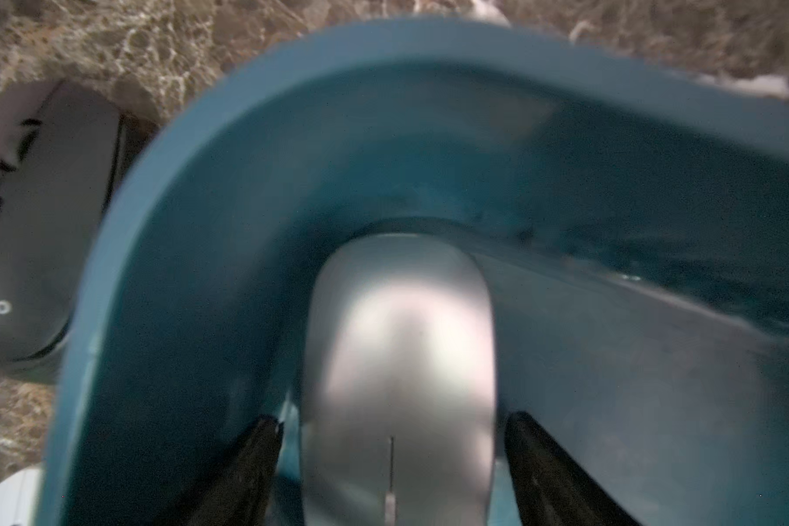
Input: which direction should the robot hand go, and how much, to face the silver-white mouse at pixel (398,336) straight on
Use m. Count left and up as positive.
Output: [-0.002, 0.037]
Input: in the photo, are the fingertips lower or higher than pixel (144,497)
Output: higher
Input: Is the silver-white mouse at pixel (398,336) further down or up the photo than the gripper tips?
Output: up
